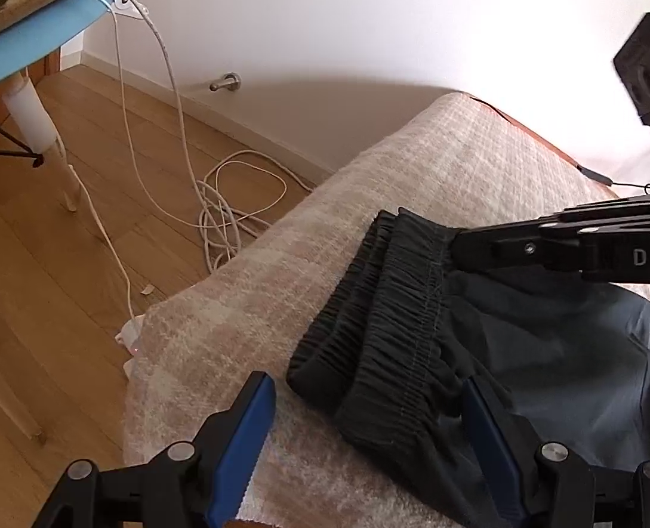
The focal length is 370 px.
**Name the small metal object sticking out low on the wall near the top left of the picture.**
a door stop

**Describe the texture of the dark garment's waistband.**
gathered, ruched elastic

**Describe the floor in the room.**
The floor is made of brown wooden planks.

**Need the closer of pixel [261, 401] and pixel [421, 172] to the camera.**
pixel [261, 401]

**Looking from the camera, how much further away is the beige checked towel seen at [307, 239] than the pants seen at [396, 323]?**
0.054 m

